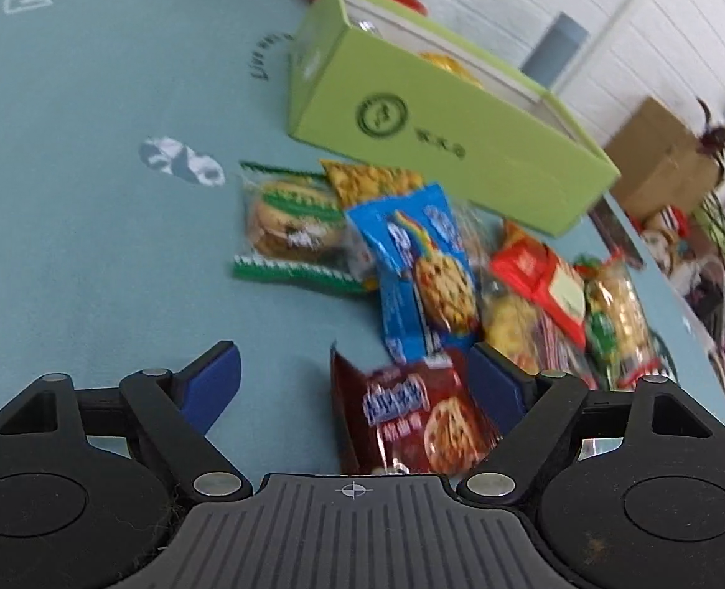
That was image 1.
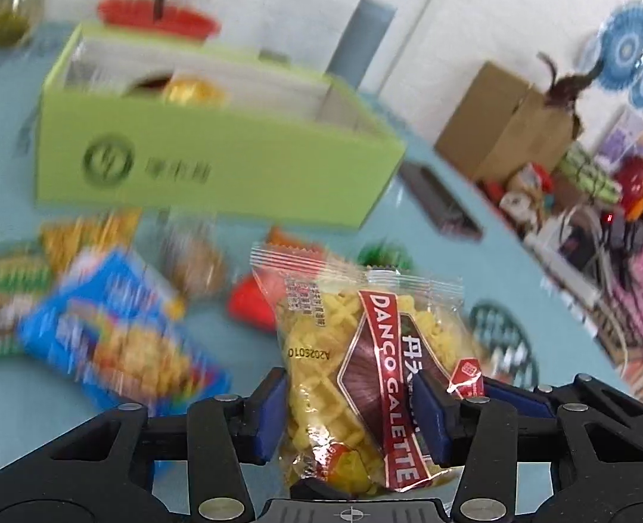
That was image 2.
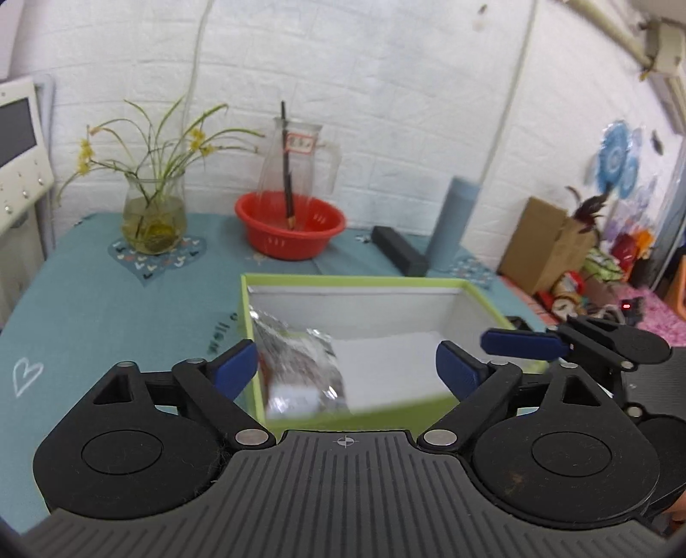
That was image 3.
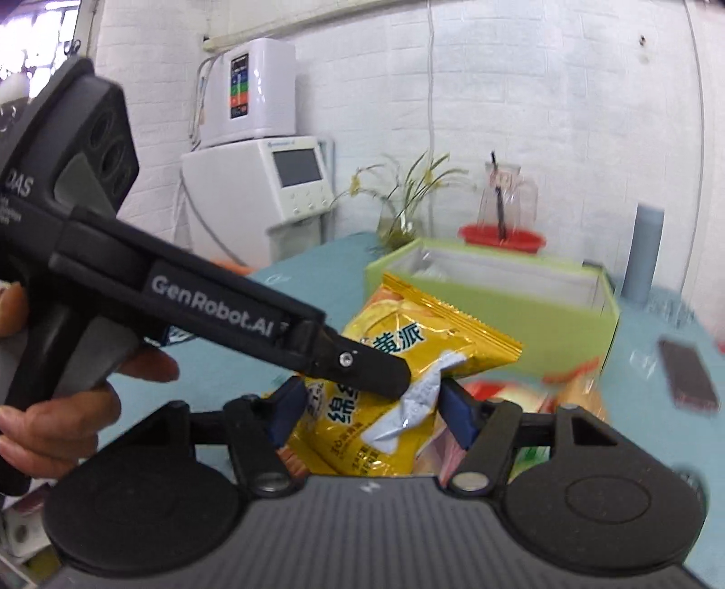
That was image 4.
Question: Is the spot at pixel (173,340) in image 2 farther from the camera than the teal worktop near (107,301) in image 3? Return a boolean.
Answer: false

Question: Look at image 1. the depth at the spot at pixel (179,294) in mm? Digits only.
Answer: 189

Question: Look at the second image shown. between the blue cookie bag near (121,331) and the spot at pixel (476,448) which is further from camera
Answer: blue cookie bag near (121,331)

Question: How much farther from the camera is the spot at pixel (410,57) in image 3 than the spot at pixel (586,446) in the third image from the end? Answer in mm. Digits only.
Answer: 445

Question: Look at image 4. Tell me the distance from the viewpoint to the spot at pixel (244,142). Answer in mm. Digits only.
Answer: 734

